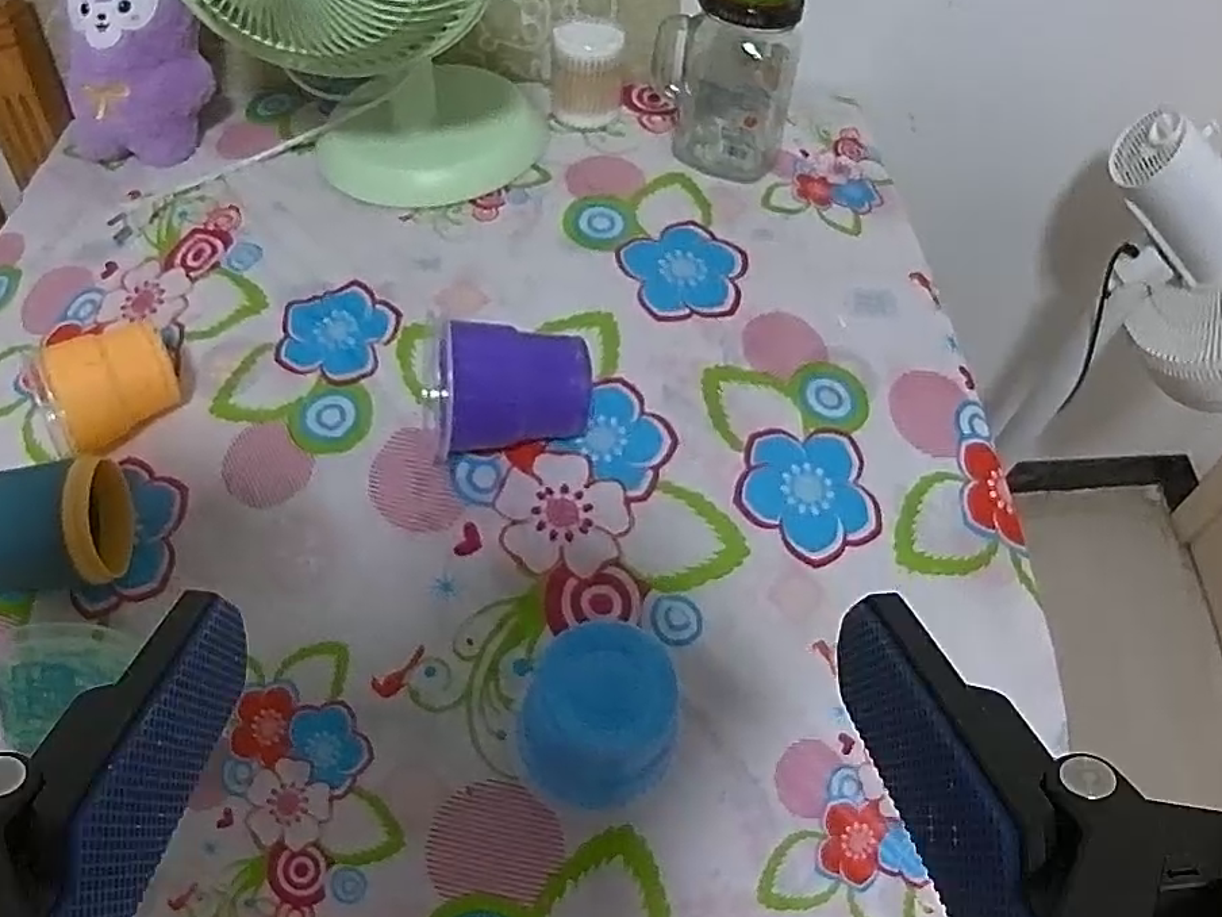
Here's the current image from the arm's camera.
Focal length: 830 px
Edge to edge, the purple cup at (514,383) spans 7.8 centimetres.
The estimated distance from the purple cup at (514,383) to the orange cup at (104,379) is 22.4 centimetres.
